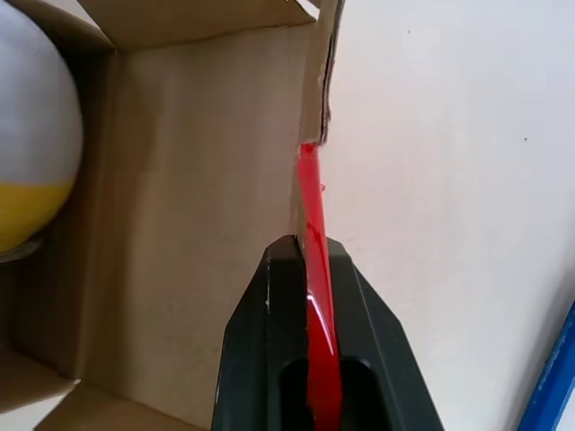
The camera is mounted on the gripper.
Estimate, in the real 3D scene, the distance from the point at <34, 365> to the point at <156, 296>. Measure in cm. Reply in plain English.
It's about 6.8 cm.
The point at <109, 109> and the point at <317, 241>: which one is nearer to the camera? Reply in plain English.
That's the point at <317, 241>.
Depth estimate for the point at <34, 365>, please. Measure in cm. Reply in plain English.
15.5 cm from the camera.
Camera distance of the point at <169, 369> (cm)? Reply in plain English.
About 13.8 cm.
